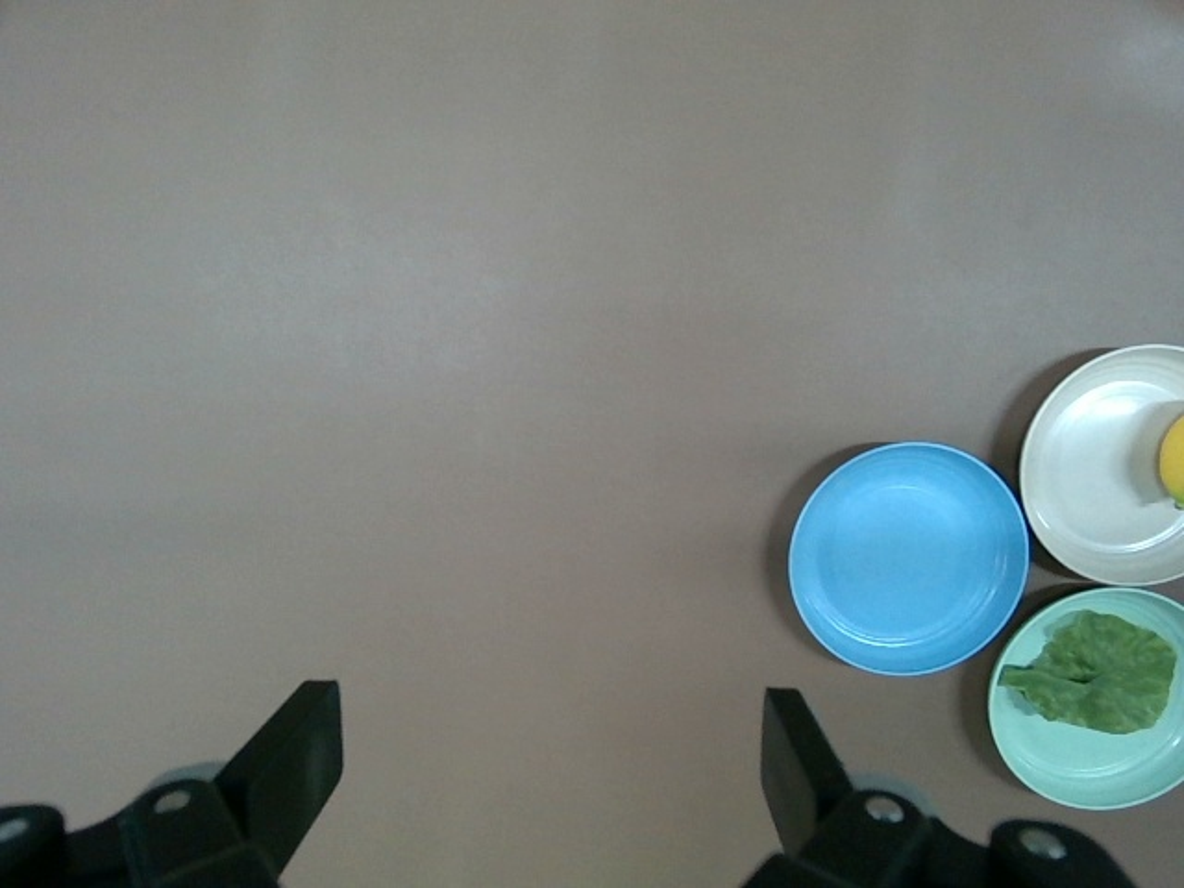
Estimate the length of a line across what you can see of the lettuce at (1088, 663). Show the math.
Actual size ≈ 9.7 cm
Opposite edges: (1075, 725), (1100, 615)
Apparent size = √((1100 − 1075)² + (725 − 615)²) = 113 px
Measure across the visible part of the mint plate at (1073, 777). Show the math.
Actual size ≈ 18.9 cm
Opposite edges: (1085, 592), (1085, 809)
Apparent size = 809 − 592 = 217 px
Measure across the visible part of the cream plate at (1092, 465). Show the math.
Actual size ≈ 18.4 cm
Opposite edges: (1100, 357), (1100, 581)
Apparent size = 581 − 357 = 224 px
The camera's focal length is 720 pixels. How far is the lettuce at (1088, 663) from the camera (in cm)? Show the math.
Distance from the camera = focal length × actual size / apparent size = 720 × 9.7 / 113 = 61.8 cm
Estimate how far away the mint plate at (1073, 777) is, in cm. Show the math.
Distance from the camera = focal length × actual size / apparent size = 720 × 18.9 / 217 = 62.7 cm
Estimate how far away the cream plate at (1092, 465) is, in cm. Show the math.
Distance from the camera = focal length × actual size / apparent size = 720 × 18.4 / 224 = 59.1 cm
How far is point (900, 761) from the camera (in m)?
0.632
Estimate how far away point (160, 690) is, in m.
0.636
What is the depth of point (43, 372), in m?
0.603
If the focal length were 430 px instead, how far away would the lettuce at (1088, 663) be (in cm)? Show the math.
Distance from the camera = focal length × actual size / apparent size = 430 × 9.7 / 113 = 36.9 cm
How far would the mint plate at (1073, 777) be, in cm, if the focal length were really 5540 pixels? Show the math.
Distance from the camera = focal length × actual size / apparent size = 5540 × 18.9 / 217 = 482.5 cm
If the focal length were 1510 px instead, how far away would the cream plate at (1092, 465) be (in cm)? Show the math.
Distance from the camera = focal length × actual size / apparent size = 1510 × 18.4 / 224 = 124.0 cm
